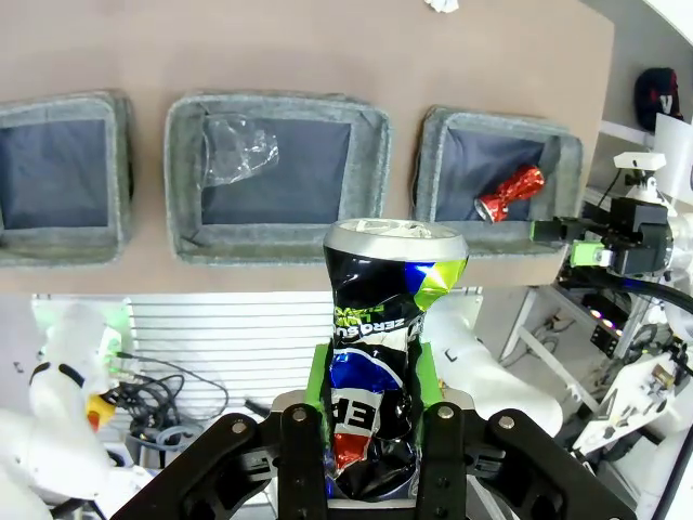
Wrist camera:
Looking through the camera, the spot at pixel (319,465) is about 0.09 m away.
Comparing the spot at pixel (203,239) and the spot at pixel (517,169), the more distant object is the spot at pixel (517,169).
The direct distance between the spot at pixel (37,426) and the spot at pixel (517,169) works out to 0.89 m.
The z-distance from the camera to the spot at pixel (37,426) is 0.40 m.
The direct distance between the spot at pixel (301,70) and the spot at pixel (134,300) works out to 0.55 m.
Looking at the spot at pixel (301,70) and the spot at pixel (134,300), what sits nearer the lens is the spot at pixel (301,70).
